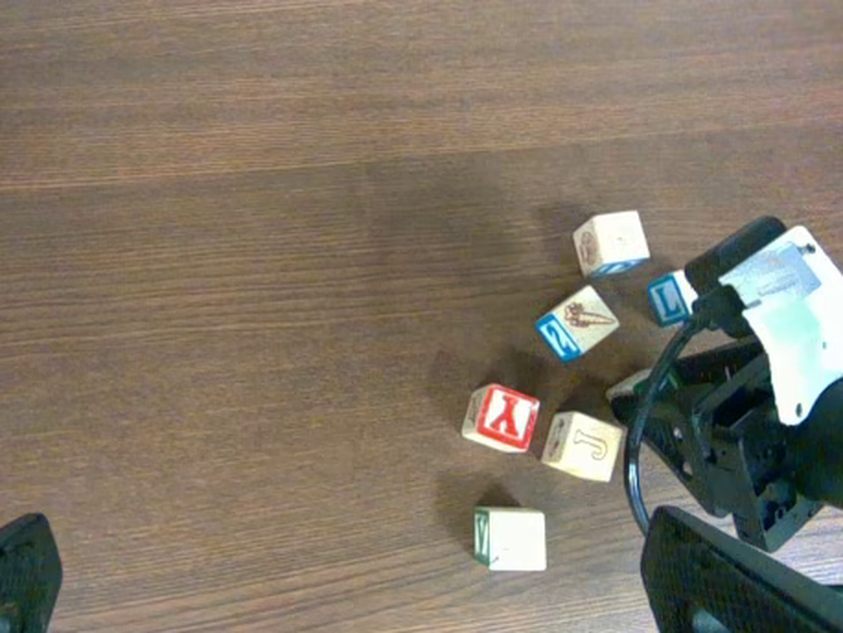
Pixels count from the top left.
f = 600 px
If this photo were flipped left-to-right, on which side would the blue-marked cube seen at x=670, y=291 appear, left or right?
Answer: left
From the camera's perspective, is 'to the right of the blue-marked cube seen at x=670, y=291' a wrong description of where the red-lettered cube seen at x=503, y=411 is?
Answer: yes
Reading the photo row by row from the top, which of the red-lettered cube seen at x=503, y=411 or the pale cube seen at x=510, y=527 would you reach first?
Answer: the red-lettered cube
